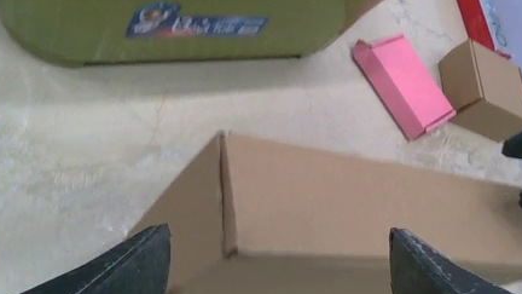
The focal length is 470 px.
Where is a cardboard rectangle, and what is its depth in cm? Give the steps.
Position in the image: (390, 63)
Endpoints: (376, 43), (433, 129)
Size in pixels = √((433 − 376)² + (129 − 43)²) = 103 px
True size ≈ 12.7 cm
Depth = focal length × true size / size in pixels = 470 × 12.7 / 103 = 58.0 cm
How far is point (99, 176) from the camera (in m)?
0.363
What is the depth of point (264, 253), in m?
0.197
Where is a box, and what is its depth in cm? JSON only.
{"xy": [482, 84], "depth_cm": 62.0}
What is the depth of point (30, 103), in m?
0.356
